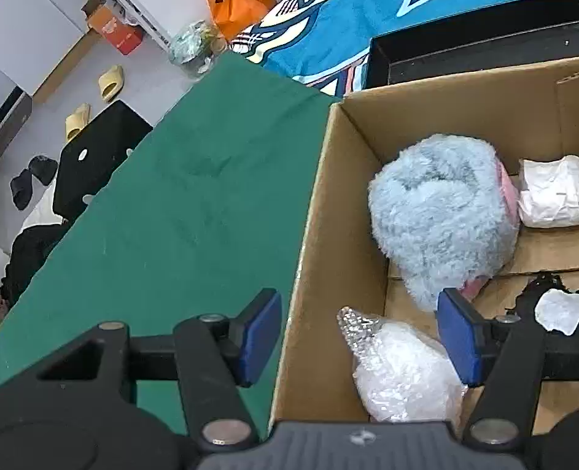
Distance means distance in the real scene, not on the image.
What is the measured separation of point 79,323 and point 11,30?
2304mm

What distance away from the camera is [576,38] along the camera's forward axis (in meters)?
0.284

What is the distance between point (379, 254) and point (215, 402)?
221mm

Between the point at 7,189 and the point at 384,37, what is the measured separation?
2388 mm

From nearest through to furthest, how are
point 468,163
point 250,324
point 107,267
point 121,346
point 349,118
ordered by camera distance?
point 121,346, point 250,324, point 468,163, point 349,118, point 107,267

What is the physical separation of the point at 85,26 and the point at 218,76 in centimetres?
219.8

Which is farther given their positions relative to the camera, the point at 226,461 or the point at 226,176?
the point at 226,176

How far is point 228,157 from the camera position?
0.457 metres

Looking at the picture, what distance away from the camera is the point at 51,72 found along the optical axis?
7.433 feet

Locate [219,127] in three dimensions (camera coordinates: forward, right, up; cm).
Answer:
(48.7, -7.8, 11.6)

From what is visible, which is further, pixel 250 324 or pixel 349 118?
pixel 349 118

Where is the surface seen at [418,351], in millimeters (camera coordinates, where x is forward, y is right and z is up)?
(211, 61, -57)

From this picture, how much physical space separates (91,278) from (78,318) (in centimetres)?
5.1

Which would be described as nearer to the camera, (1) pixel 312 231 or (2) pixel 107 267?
(1) pixel 312 231

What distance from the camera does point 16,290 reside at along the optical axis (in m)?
1.117

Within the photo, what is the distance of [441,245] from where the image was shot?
0.213m

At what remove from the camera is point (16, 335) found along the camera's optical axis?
0.556 m

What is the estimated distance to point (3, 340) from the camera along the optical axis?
1.878 feet

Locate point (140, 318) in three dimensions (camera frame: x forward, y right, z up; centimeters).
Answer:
(43.2, -14.9, -8.4)

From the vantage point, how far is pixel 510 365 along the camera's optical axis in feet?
0.246

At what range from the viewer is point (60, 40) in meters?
2.174

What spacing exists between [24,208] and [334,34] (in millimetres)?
1849

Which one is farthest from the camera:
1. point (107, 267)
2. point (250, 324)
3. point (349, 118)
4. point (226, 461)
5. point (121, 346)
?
point (107, 267)
